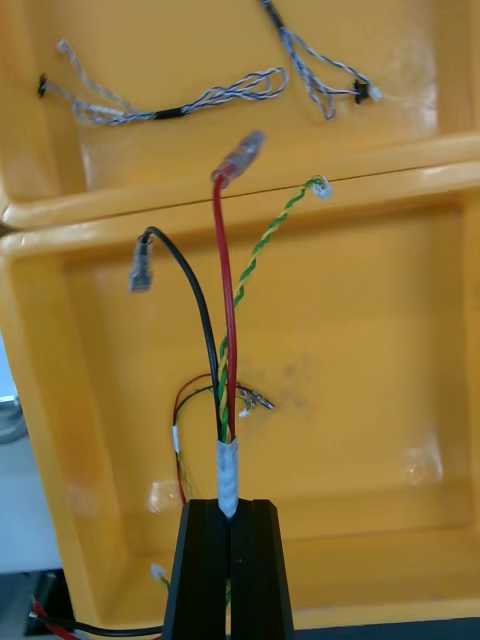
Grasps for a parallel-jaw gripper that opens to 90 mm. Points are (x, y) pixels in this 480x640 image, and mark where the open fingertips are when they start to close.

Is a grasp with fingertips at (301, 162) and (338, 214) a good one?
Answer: Yes

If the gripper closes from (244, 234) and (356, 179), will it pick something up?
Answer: No

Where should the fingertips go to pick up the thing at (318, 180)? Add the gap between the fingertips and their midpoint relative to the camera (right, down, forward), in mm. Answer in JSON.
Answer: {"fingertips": [[291, 152], [337, 231]], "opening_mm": 51, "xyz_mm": [47, -72, 222]}

